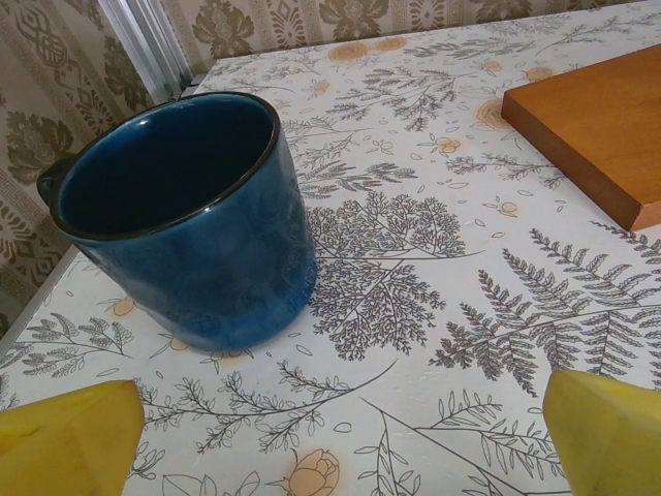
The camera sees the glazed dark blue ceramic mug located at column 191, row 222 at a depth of 12.2 centimetres.
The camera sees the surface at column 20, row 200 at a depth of 30.7 centimetres.
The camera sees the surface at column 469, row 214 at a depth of 21.8 centimetres.
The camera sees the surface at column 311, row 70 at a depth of 37.4 centimetres.
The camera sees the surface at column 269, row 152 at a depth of 13.7 centimetres.
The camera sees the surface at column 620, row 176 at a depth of 19.2 centimetres.
